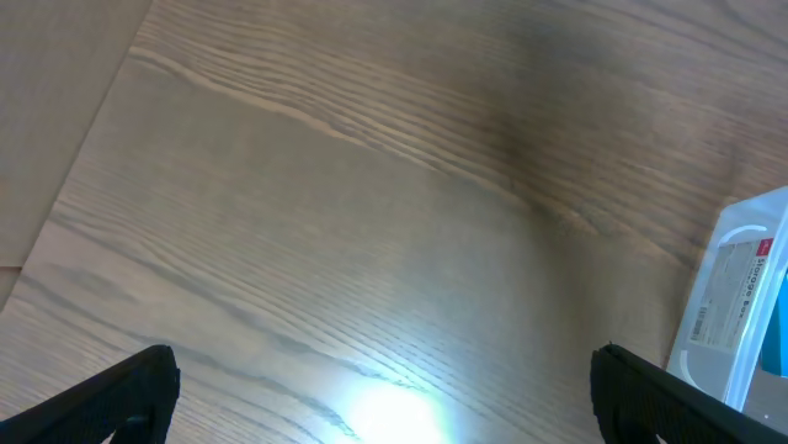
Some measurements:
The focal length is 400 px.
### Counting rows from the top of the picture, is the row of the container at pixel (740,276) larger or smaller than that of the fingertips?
smaller

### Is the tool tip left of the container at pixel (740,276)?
yes

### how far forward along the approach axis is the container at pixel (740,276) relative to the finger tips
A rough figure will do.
0.17 m

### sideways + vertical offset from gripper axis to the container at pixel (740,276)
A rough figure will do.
0.25 m right and 0.09 m down

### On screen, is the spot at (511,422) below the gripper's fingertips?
yes

